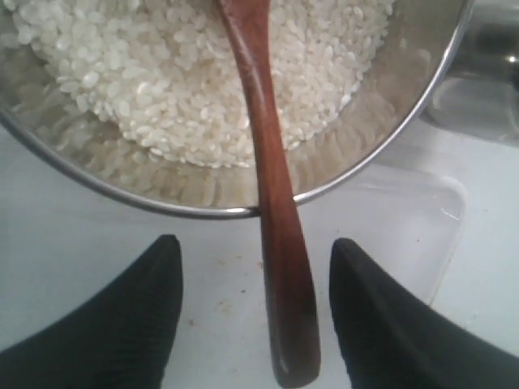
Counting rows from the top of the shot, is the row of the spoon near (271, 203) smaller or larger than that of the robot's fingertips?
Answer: Smaller
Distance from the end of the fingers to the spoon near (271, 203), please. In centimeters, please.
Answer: About 3.0 centimeters
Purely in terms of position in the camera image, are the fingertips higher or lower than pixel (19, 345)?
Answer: Higher
